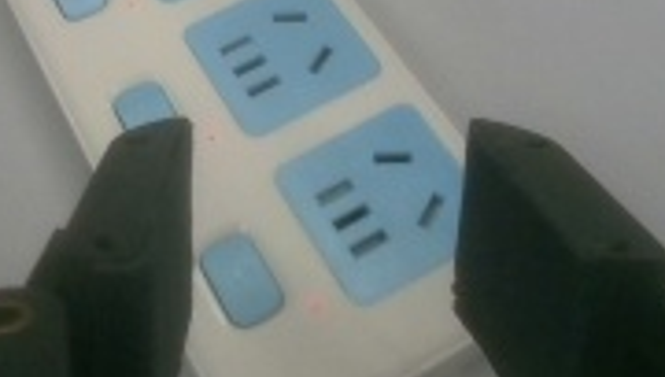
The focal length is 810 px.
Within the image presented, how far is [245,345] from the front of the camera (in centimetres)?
15.1

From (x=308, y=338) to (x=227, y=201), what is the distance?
0.105ft

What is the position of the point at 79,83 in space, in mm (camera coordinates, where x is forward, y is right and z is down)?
(174, -57, -24)

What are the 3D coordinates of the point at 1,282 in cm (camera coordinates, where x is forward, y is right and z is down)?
(18.5, -7.8, 2.2)

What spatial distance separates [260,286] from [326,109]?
41mm

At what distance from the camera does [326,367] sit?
0.493 ft

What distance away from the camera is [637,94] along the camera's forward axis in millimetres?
212

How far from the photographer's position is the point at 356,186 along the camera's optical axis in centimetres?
16.5

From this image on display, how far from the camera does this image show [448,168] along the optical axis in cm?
16.7

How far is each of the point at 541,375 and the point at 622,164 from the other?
0.439 ft

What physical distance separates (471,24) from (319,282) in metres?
0.098

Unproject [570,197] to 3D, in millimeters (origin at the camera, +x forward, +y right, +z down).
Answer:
(83, 24, 1)

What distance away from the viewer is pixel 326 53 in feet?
0.584

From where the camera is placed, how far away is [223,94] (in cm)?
17.3

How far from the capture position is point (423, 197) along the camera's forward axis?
0.540 ft

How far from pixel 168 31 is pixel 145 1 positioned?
0.011 meters

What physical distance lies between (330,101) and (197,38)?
3.4cm

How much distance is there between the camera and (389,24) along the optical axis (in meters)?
0.219
